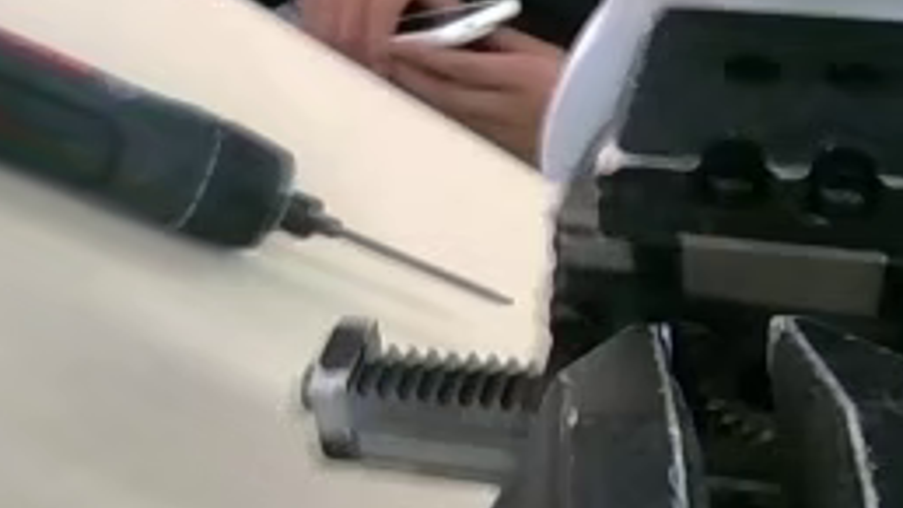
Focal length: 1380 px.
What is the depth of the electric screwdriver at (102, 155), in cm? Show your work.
Actual span ≈ 3.6 cm
Edge pixels: (87, 195), (130, 88)
Apparent span = √((130 − 87)² + (195 − 88)²) = 115 px
Depth = focal length × actual span / apparent span = 1380 × 3.6 / 115 = 43.2 cm
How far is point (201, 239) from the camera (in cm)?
44.9
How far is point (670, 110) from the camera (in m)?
0.132
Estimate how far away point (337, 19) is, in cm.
87.4
